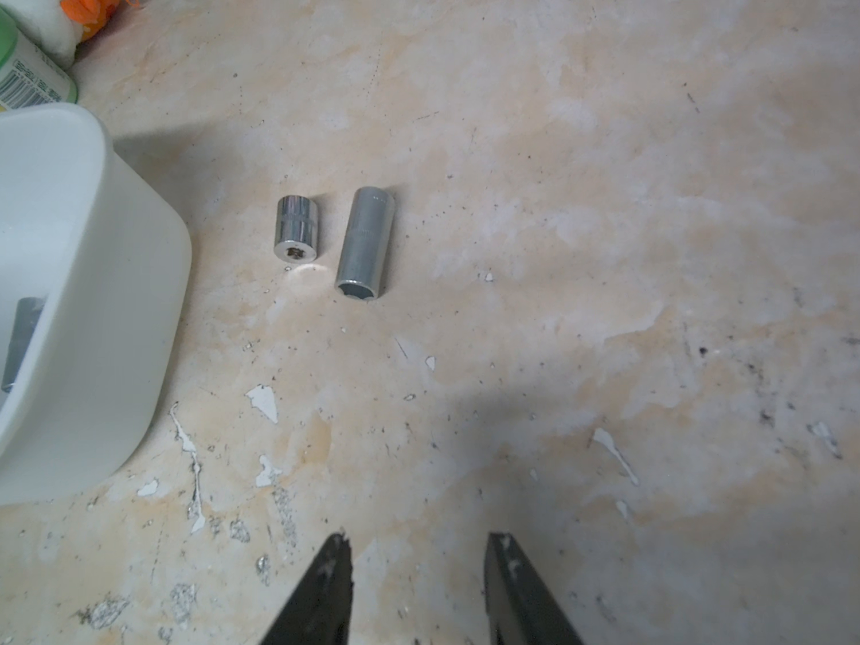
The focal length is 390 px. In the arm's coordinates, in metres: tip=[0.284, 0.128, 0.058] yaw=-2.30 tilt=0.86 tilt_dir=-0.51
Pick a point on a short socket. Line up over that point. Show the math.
Short socket: at (296, 212)
Where the gripper would land: (441, 536)
Offset right in the image ~ -0.063 m
Offset up in the image ~ 0.129 m
Image right, in the arm's axes = (cos(yaw), sin(yaw)) = (cos(-2.30), sin(-2.30)) = (-0.666, -0.746)
Image up, in the arm's axes = (-sin(yaw), cos(yaw)) = (0.746, -0.666)
Move = offset right * image right + offset up * image up = -0.063 * (-0.666, -0.746) + 0.129 * (0.746, -0.666) = (0.138, -0.039) m
Goal = tip + move = (0.284, 0.128) + (0.138, -0.039) = (0.422, 0.089) m
Distance to move = sqrt(0.138**2 + (-0.039)**2) = 0.143 m
Lined up already (within 0.02 m)? 0.143 >= 0.02, so no
